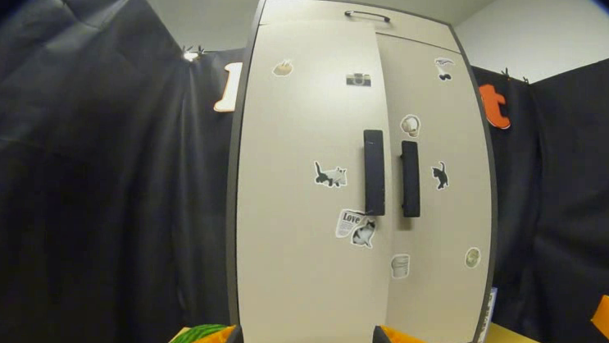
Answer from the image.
Order the spot at x=377, y=291 and the spot at x=346, y=139 by distance to the camera: which is closest? Answer in a sentence. Checking the spot at x=377, y=291 against the spot at x=346, y=139, the one with less depth is the spot at x=377, y=291.
What's the range from the camera to the cabinet at x=359, y=187? Answer in a sentence. The cabinet at x=359, y=187 has a depth from the camera of 35.8 centimeters.
Find the depth of the spot at x=356, y=87. Answer in a sentence. The spot at x=356, y=87 appears at a camera distance of 40.3 centimeters.
Quick check: how far is the cabinet at x=359, y=187 from the spot at x=184, y=253? Answer in a sentence. As the crow flies, the cabinet at x=359, y=187 to the spot at x=184, y=253 is 81.6 centimeters.
Estimate the camera's range to the spot at x=365, y=227. Answer in a sentence. The spot at x=365, y=227 sits 34.2 centimeters from the camera.
How far is the spot at x=184, y=253 beyond the spot at x=122, y=189 as seen from the camera? Answer in a sentence. Compared with the spot at x=122, y=189, the spot at x=184, y=253 is farther from the lens by 25.7 centimeters.
Need depth of the spot at x=482, y=70 from the camera. Answer in a sentence. In camera coordinates, the spot at x=482, y=70 has a depth of 102.8 centimeters.
